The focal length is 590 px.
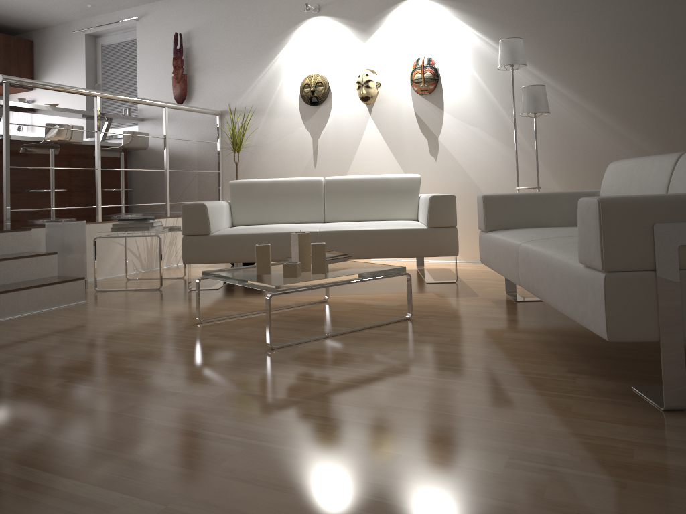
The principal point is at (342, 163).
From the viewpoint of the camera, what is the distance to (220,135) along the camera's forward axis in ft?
19.8

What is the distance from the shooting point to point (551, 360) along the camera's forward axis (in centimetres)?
207

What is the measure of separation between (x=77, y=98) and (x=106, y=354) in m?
5.44

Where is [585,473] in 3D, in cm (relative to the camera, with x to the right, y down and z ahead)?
(52, 66, 125)

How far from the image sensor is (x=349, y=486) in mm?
1232

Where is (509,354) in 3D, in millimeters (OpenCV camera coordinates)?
(613, 704, 2159)

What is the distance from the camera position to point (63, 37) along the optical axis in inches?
284

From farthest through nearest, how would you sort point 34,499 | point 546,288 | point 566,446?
point 546,288 > point 566,446 > point 34,499

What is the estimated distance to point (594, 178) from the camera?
4419mm

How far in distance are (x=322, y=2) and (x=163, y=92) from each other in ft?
6.96

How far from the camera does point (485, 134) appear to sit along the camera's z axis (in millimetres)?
4800

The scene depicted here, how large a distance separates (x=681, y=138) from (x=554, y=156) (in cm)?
87

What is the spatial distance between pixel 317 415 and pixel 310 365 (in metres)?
0.48

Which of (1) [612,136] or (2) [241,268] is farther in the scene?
(1) [612,136]

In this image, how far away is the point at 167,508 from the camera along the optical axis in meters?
1.17

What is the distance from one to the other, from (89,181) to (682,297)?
18.8ft

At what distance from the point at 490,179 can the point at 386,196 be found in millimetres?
975

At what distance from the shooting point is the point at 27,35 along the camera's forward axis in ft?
24.7

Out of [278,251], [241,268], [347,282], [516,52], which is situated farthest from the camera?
[516,52]

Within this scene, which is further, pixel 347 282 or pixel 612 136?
pixel 612 136

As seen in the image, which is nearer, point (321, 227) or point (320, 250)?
point (320, 250)

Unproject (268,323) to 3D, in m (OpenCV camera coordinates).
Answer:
(-0.29, 0.64, 2.33)

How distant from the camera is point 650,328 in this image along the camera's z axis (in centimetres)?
158
